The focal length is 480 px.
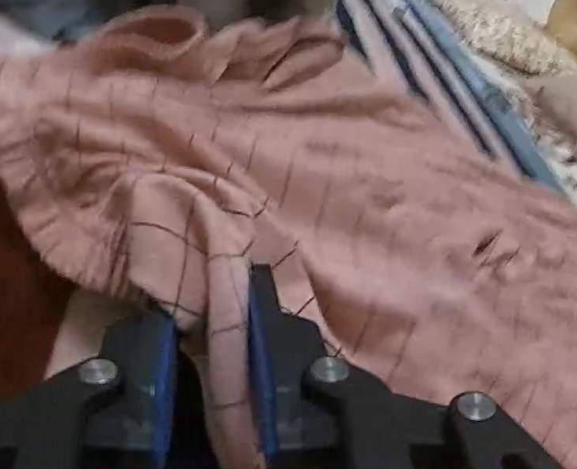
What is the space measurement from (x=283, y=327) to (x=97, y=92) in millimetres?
119

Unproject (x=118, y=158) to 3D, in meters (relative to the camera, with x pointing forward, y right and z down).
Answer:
(0.142, -0.053, -0.023)

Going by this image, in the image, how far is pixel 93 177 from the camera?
0.139 meters

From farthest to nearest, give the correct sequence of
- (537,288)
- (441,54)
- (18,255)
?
(441,54) → (537,288) → (18,255)

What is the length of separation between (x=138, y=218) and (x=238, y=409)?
0.053 meters

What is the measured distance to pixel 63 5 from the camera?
253 millimetres

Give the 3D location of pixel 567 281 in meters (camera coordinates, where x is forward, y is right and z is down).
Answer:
(0.293, 0.193, 0.040)

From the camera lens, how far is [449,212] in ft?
0.872

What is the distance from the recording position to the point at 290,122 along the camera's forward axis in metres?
0.288

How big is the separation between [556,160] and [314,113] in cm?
44.7

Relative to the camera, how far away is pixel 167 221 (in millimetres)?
120

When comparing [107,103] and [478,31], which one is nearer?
[107,103]

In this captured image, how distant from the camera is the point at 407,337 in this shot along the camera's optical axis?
0.160 meters

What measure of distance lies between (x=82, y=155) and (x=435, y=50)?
0.721 metres

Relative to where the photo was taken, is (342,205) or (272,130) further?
(272,130)

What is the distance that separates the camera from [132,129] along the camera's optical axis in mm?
155

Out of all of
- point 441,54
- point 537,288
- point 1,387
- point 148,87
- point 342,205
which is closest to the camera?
point 1,387

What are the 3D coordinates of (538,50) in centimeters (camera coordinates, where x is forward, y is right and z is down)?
(90.1, 56.5, -36.9)

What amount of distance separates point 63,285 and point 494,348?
0.553 feet

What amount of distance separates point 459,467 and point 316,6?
32.2 cm

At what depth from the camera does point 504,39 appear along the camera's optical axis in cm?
87.9

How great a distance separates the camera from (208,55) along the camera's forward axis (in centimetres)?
26.7
